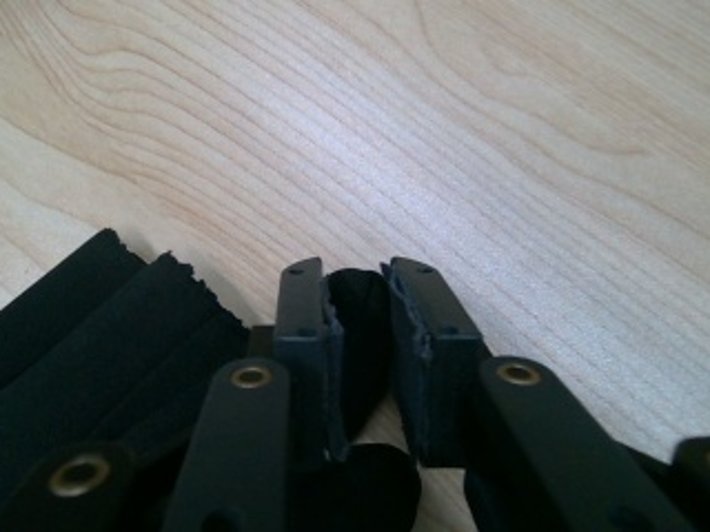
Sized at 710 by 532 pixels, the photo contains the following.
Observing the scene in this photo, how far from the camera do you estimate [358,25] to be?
0.144 meters

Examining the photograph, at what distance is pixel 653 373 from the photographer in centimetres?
10.9

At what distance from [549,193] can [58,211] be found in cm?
13.1

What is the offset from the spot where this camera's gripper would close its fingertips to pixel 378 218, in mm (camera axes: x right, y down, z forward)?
(6, -19, 11)

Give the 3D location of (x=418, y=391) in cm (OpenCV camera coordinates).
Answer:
(1.0, 2.0, 7.7)

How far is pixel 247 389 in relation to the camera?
0.210 feet

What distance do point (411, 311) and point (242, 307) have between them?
0.039 meters

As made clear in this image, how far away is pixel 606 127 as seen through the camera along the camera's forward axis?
129 millimetres

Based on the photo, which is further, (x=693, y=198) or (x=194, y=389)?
(x=693, y=198)

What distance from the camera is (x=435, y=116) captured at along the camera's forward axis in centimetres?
13.3

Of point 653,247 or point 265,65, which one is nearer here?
point 653,247

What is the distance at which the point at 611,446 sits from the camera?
0.057 m

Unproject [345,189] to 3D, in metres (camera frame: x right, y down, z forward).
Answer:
(-0.003, -0.020, 0.127)

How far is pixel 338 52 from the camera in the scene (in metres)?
0.141

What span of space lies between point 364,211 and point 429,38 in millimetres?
58

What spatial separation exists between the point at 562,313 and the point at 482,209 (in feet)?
0.101

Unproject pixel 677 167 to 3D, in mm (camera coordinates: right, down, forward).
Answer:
(79, -24, 125)

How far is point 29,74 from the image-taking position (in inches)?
5.71

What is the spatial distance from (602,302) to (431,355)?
61 millimetres

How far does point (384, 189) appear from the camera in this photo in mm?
126

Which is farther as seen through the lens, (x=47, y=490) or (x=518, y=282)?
(x=518, y=282)

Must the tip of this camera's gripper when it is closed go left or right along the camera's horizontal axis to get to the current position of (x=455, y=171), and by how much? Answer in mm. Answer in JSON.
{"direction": "right", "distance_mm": 26}

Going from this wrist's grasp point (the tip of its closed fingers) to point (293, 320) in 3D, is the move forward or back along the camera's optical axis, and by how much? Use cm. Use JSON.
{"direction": "back", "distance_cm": 3.6}

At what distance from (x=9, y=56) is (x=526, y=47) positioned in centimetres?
16.1

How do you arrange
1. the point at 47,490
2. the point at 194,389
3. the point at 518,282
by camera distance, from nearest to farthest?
the point at 47,490 < the point at 194,389 < the point at 518,282

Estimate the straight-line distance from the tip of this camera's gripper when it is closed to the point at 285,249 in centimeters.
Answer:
2.3

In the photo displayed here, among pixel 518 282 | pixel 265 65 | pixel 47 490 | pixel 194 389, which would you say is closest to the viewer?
pixel 47 490
